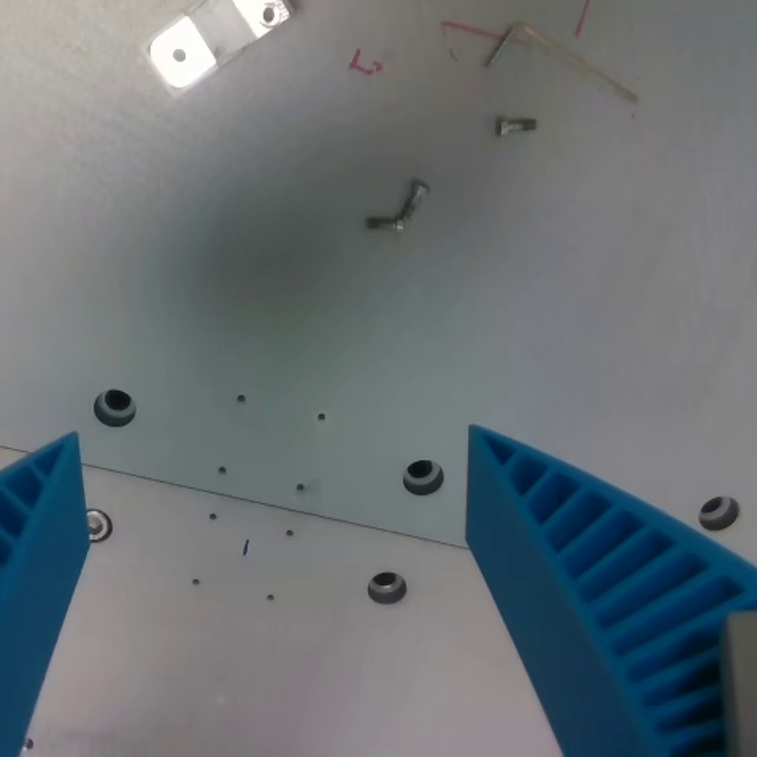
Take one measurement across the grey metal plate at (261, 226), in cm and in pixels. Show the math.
Real span ≈ 15.7 cm
Endpoints: (261, 42), (261, 500)
Apparent span = 500 - 42 = 458 px
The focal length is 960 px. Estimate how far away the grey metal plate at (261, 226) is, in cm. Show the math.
Distance from the camera = focal length · real span / apparent span = 960 · 15.7 / 458 = 32.9 cm
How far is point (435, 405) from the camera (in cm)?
33.5
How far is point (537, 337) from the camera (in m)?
0.324
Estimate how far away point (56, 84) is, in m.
0.287
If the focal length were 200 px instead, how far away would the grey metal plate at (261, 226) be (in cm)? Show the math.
Distance from the camera = focal length · real span / apparent span = 200 · 15.7 / 458 = 6.9 cm
